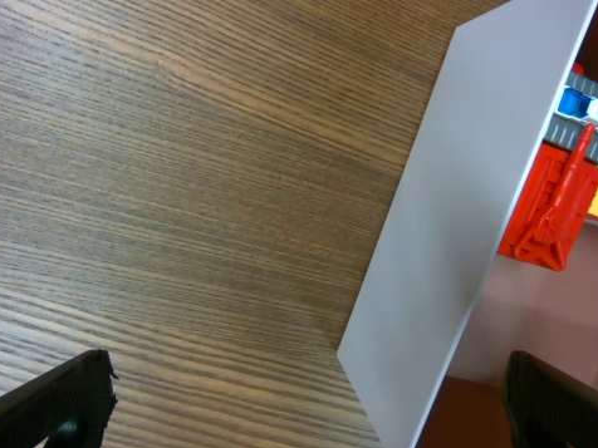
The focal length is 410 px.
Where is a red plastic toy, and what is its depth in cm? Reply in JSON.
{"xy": [564, 180], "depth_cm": 15.8}
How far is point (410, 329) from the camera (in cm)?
16.9
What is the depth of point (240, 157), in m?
0.206
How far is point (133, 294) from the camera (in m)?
0.210
